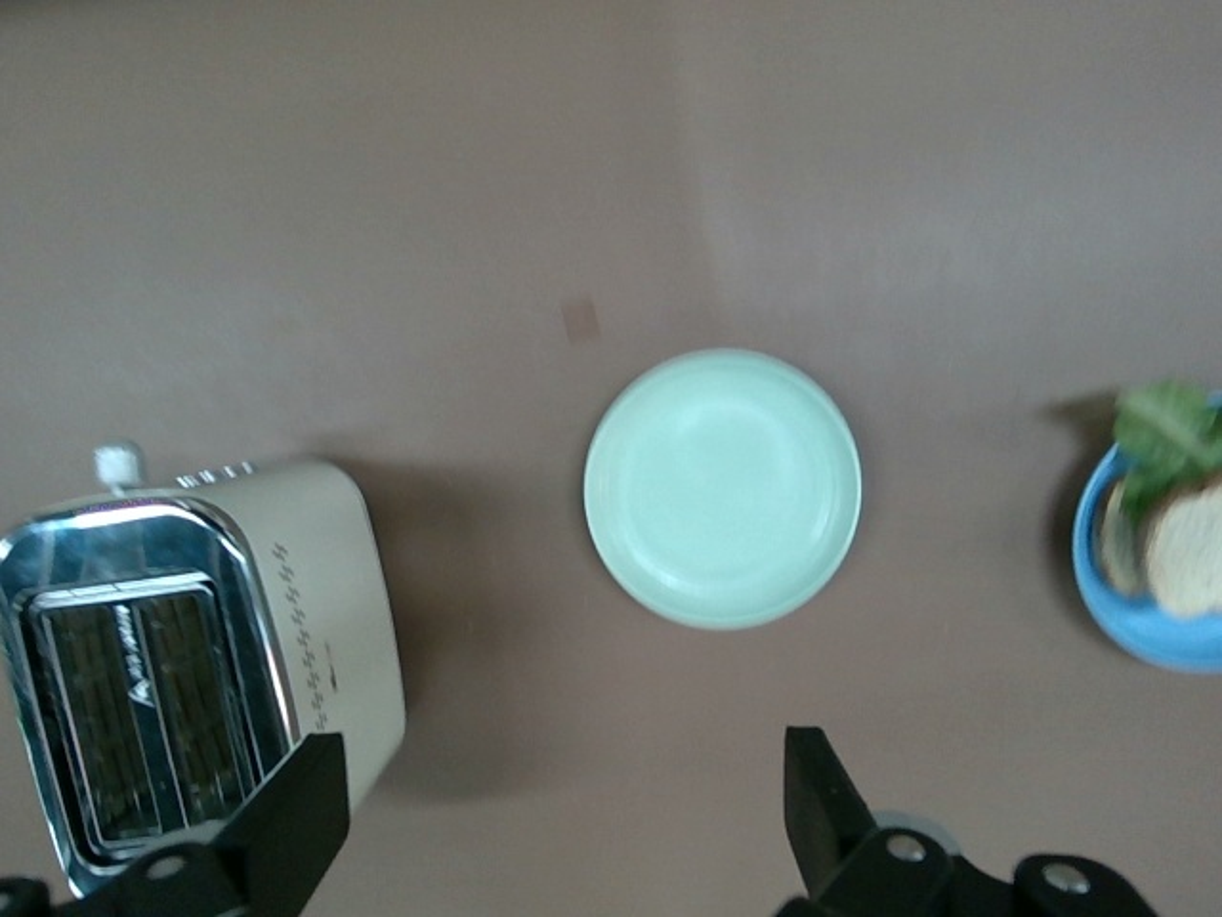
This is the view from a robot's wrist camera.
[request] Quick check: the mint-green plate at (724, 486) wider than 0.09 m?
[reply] Yes
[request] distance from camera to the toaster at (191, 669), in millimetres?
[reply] 417 mm
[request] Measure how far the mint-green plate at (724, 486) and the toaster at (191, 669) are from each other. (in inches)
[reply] 14.2 in
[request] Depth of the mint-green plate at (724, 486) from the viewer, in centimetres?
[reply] 55.0 cm
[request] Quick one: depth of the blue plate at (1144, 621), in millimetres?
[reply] 546 mm
